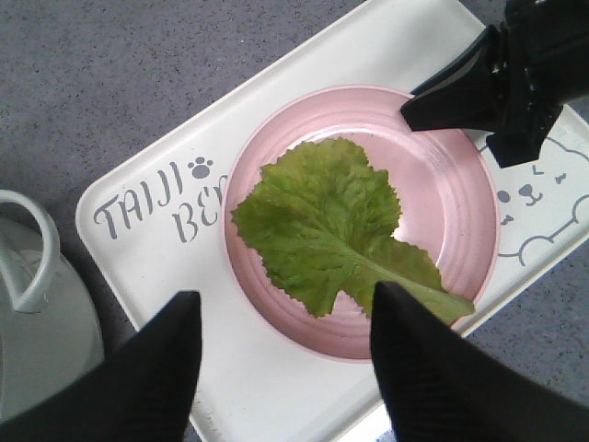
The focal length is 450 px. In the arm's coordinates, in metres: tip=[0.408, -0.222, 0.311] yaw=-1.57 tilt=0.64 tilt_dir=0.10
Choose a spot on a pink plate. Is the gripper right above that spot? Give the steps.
Pink plate: pixel (440, 180)
Where the gripper would land: (296, 321)
Error right in the picture ~ 0.115 m
Error up in the picture ~ 0.112 m
Picture right, in the arm's axes = (cos(yaw), sin(yaw)) = (cos(-1.57), sin(-1.57)) = (0.001, -1.000)
Picture up, in the arm's axes = (-sin(yaw), cos(yaw)) = (1.000, 0.001)
Move = error right * picture right + error up * picture up = 0.115 * (0.001, -1.000) + 0.112 * (1.000, 0.001) = (0.112, -0.115) m
Goal = tip + move = (0.408, -0.222) + (0.112, -0.115) = (0.520, -0.337) m
Length of the move = sqrt(0.112**2 + (-0.115)**2) = 0.161 m
Lined up (within 0.02 m)? 0.161 >= 0.02, so no
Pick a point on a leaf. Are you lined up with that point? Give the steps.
Leaf: pixel (322, 212)
Where the gripper would land: (296, 321)
Error right in the picture ~ 0.020 m
Error up in the picture ~ 0.081 m
Picture right, in the arm's axes = (cos(yaw), sin(yaw)) = (cos(-1.57), sin(-1.57)) = (0.001, -1.000)
Picture up, in the arm's axes = (-sin(yaw), cos(yaw)) = (1.000, 0.001)
Move = error right * picture right + error up * picture up = 0.020 * (0.001, -1.000) + 0.081 * (1.000, 0.001) = (0.081, -0.020) m
Goal = tip + move = (0.408, -0.222) + (0.081, -0.020) = (0.489, -0.242) m
Length of the move = sqrt(0.081**2 + (-0.020)**2) = 0.083 m
Lined up (within 0.02 m)? 0.083 >= 0.02, so no
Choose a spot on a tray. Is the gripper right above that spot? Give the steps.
Tray: pixel (148, 218)
Where the gripper would land: (296, 321)
Error right in the picture ~ -0.123 m
Error up in the picture ~ 0.081 m
Picture right, in the arm's axes = (cos(yaw), sin(yaw)) = (cos(-1.57), sin(-1.57)) = (0.001, -1.000)
Picture up, in the arm's axes = (-sin(yaw), cos(yaw)) = (1.000, 0.001)
Move = error right * picture right + error up * picture up = -0.123 * (0.001, -1.000) + 0.081 * (1.000, 0.001) = (0.081, 0.123) m
Goal = tip + move = (0.408, -0.222) + (0.081, 0.123) = (0.489, -0.099) m
Length of the move = sqrt(0.081**2 + 0.123**2) = 0.147 m
Lined up (within 0.02 m)? 0.147 >= 0.02, so no
